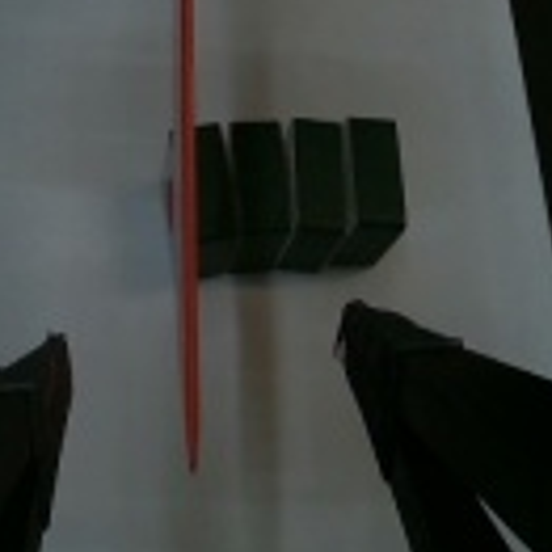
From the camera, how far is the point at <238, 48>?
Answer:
32.6 centimeters
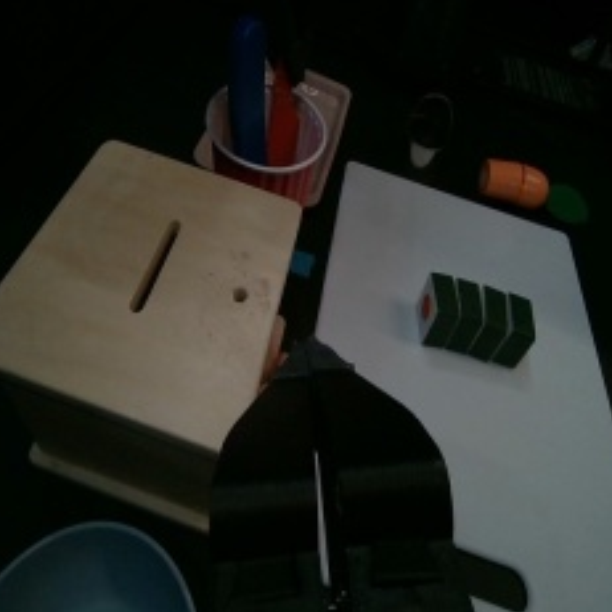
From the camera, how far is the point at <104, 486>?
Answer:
26.9 centimeters
